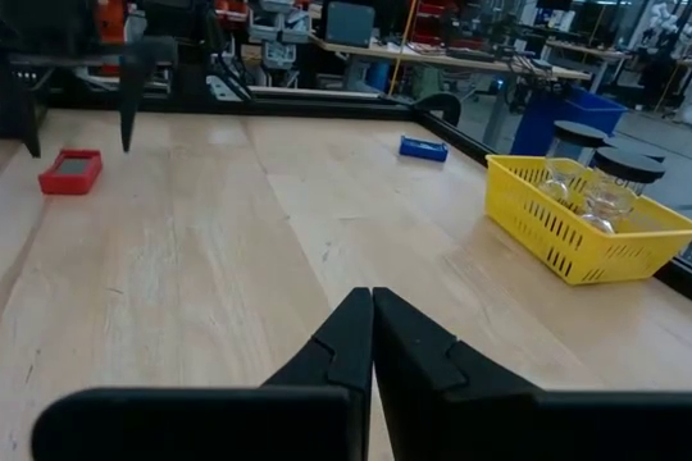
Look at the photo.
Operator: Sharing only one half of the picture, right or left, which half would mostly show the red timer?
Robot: left
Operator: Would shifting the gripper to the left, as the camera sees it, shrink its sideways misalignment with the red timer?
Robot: yes
